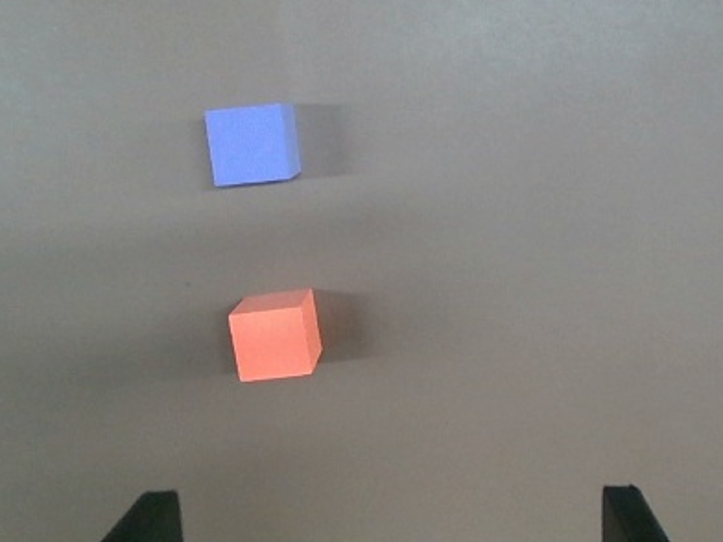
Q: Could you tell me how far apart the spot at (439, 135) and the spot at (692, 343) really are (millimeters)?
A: Approximately 303 mm.
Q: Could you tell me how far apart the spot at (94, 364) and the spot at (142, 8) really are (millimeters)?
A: Approximately 322 mm.
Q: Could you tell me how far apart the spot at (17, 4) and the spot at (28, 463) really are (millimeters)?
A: Approximately 420 mm.
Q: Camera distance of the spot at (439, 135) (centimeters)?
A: The spot at (439, 135) sits about 61.0 cm away.
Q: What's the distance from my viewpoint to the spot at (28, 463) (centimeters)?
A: The spot at (28, 463) sits about 72.1 cm away.
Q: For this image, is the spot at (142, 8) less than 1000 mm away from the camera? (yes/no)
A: yes
